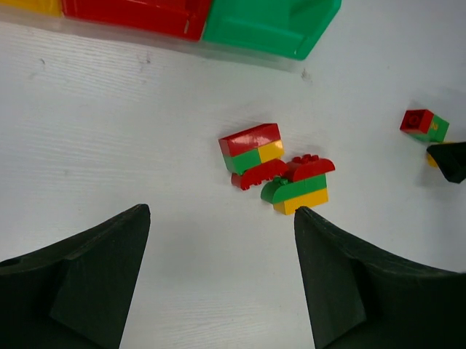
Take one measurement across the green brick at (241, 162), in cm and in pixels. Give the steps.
Actual size ≈ 3.9 cm
Opposite edges: (226, 166), (259, 159)
Size in the image = sqrt((259 - 226)^2 + (166 - 159)^2) = 34 px
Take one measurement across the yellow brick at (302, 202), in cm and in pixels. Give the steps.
Actual size ≈ 6.6 cm
Opposite edges: (278, 210), (327, 194)
Size in the image = sqrt((327 - 278)^2 + (210 - 194)^2) = 52 px
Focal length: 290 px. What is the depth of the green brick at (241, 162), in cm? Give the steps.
Depth = focal length * actual size / size in the image = 290 * 3.9 / 34 = 33.3 cm
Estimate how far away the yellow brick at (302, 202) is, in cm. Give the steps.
Depth = focal length * actual size / size in the image = 290 * 6.6 / 52 = 36.8 cm
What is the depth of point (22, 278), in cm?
6.0
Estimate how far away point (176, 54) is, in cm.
30.1
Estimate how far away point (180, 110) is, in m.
0.312
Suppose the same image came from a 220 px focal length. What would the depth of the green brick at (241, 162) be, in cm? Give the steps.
Depth = focal length * actual size / size in the image = 220 * 3.9 / 34 = 25.2 cm
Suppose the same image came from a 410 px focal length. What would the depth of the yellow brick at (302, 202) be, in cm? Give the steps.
Depth = focal length * actual size / size in the image = 410 * 6.6 / 52 = 52.0 cm
